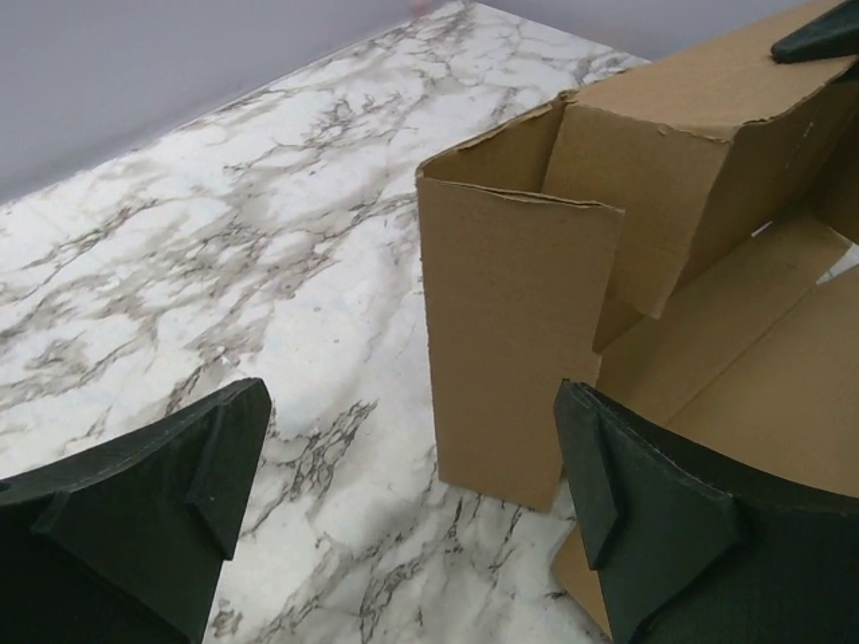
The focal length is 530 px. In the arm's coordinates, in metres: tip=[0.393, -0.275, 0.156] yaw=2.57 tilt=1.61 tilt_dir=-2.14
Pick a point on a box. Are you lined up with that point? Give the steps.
Box: pixel (702, 144)
Spot straight below the gripper: (410, 559)
Offset right in the image ≈ 0.082 m
Offset up in the image ≈ 0.052 m
Image right, in the arm's axes = (cos(yaw), sin(yaw)) = (cos(2.57), sin(2.57)) = (-0.841, 0.541)
Image up, in the arm's axes = (-sin(yaw), cos(yaw)) = (-0.541, -0.841)
Move = offset right * image right + offset up * image up = 0.082 * (-0.841, 0.541) + 0.052 * (-0.541, -0.841) = (-0.097, 0.001) m
Goal = tip + move = (0.393, -0.275) + (-0.097, 0.001) = (0.296, -0.274) m
Length of the move = sqrt((-0.097)^2 + 0.001^2) = 0.097 m
Lined up (within 0.02 m)? 0.097 >= 0.02, so no
